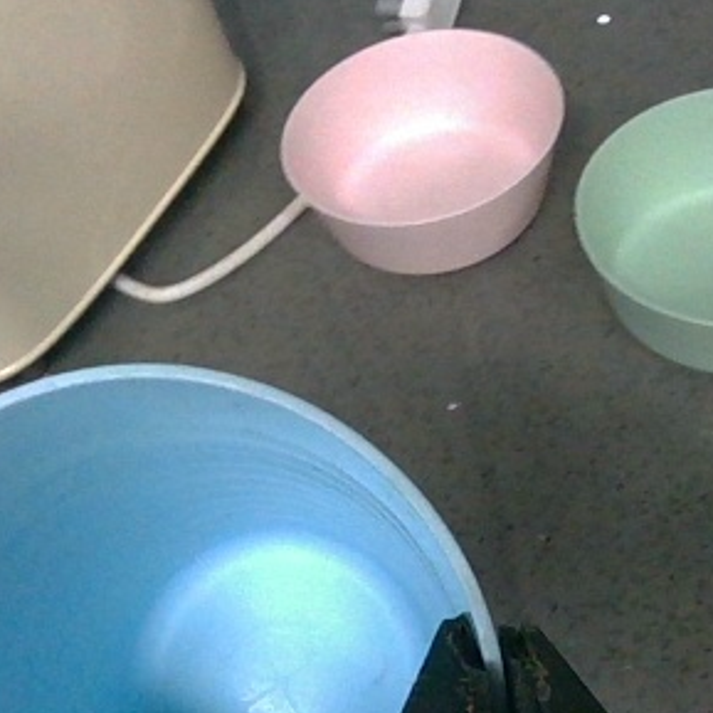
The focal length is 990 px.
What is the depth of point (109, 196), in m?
0.418
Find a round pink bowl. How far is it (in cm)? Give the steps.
Pixel: (418, 146)
Edge pixels: (282, 151), (551, 151)
Span in pixels = 551 - 282 = 269 px
Physical span ~ 11.2 cm
Depth = focal length * physical span / span in pixels = 990 * 11.2 / 269 = 41.2 cm
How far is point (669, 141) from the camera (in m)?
0.383
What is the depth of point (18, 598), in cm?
14.1
